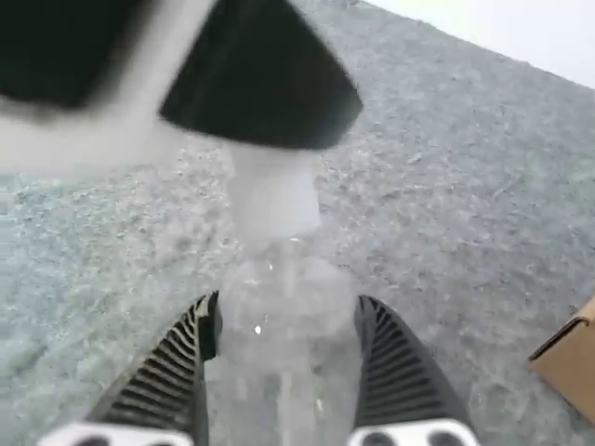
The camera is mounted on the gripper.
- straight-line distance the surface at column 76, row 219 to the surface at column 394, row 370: 24 centimetres.
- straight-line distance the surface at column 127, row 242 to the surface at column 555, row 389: 24 centimetres.
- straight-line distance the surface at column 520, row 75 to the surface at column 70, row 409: 39 centimetres.
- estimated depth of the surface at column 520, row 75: 35 centimetres.
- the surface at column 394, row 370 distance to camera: 9 centimetres.
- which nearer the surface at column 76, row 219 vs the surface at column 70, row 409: The surface at column 70, row 409.
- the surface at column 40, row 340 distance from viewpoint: 22 centimetres.
